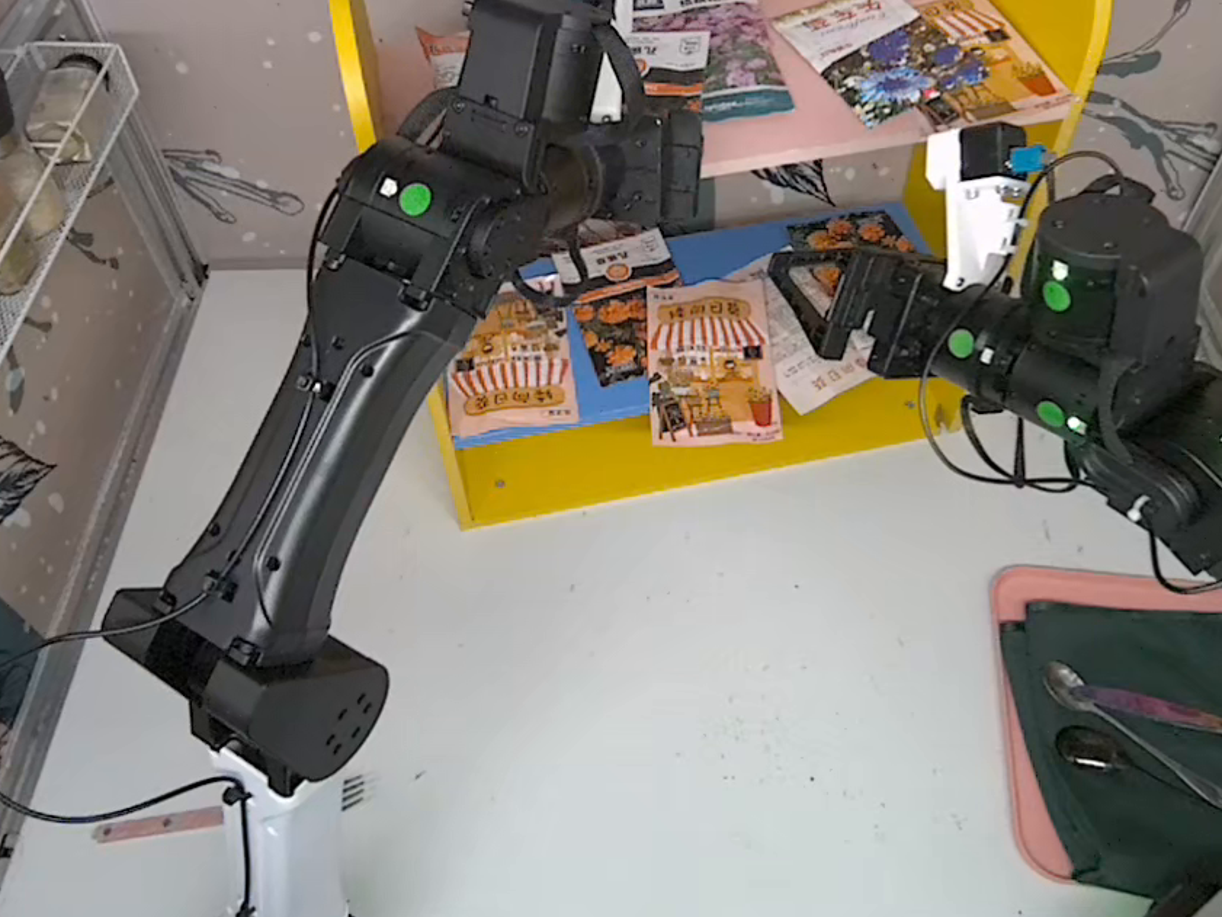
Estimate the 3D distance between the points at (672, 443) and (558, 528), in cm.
17.2
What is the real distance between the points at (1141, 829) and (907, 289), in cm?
53.4
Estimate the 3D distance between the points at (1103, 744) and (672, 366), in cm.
47.5
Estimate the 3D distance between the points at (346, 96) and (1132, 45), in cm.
85.1
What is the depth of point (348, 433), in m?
0.467
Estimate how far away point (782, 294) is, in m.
0.623
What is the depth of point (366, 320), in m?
0.471
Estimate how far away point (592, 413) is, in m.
0.930
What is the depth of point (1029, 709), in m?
0.883
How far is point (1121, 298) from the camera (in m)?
0.475
